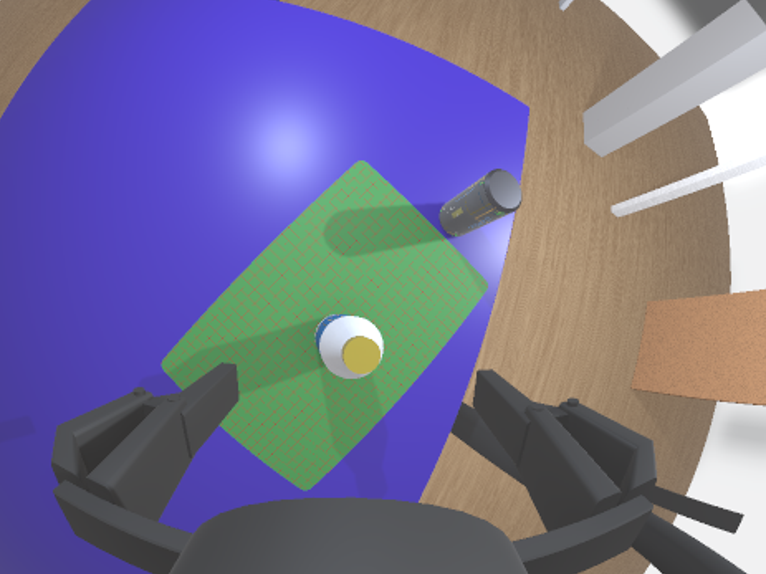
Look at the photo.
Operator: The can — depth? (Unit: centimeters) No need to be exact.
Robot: around 34 centimeters
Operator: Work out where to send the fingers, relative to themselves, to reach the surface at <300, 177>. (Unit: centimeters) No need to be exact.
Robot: left 8 centimeters, up 16 centimeters, forward 30 centimeters
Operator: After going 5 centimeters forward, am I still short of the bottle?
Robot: yes
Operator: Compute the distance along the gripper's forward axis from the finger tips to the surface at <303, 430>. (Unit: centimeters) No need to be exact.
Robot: around 24 centimeters
